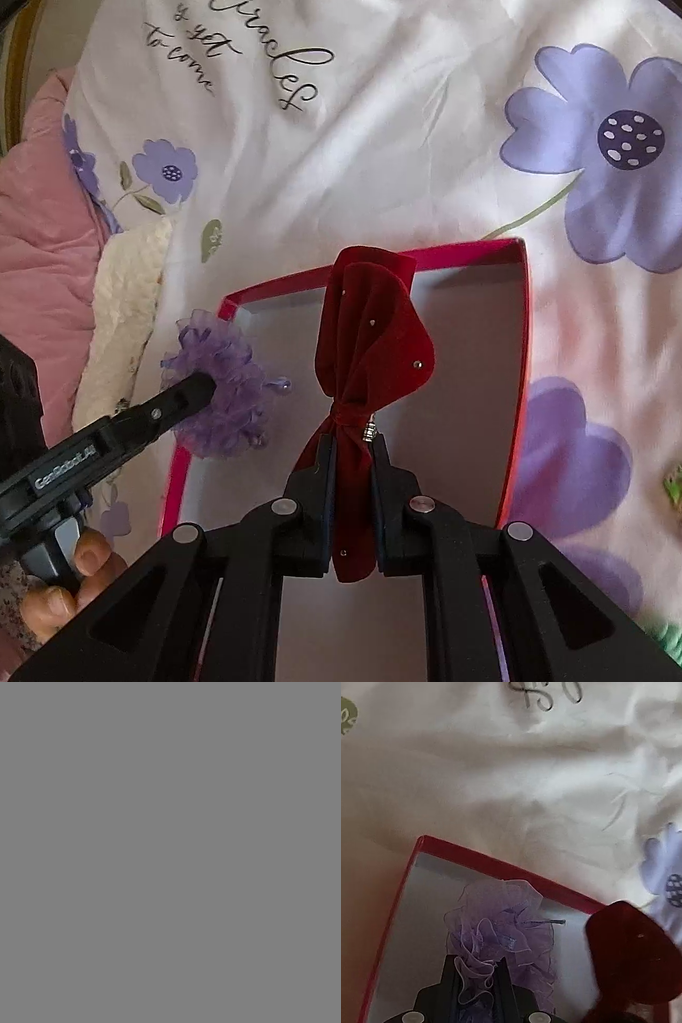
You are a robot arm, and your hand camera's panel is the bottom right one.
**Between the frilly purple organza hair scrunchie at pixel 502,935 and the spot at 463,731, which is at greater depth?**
The spot at 463,731 sits farther back.

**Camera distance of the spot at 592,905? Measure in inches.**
Close to 7.6 in.

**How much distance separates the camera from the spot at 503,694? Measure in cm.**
24.8 cm or so.

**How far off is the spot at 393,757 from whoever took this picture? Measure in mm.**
Close to 189 mm.

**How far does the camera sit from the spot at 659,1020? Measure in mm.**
Somewhere near 170 mm.

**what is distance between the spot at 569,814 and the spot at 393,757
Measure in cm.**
The distance is about 15.0 cm.

